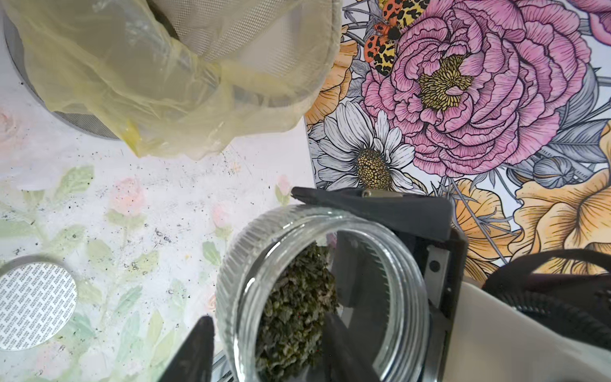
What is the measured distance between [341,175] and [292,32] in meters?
0.50

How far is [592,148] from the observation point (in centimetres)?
49.6

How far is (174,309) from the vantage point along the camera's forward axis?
39.3cm

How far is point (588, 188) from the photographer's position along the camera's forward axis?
510 millimetres

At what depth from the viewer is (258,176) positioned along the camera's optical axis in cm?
54.7

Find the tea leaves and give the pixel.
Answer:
(295,312)

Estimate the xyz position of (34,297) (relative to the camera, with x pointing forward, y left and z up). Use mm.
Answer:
(260, 292, -108)

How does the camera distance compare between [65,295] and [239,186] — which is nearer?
[65,295]

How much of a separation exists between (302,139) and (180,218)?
0.37 m

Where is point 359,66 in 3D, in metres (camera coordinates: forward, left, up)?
(0.672, -0.126, 0.286)

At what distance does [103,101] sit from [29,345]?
29.2cm

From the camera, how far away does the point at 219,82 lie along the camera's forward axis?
14.0 cm

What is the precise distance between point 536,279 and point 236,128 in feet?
0.70

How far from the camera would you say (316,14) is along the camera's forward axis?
27.7 cm

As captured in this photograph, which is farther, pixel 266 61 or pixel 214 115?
pixel 266 61

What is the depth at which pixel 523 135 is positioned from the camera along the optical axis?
537mm

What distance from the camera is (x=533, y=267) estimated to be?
207 millimetres

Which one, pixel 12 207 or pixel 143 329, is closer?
pixel 12 207
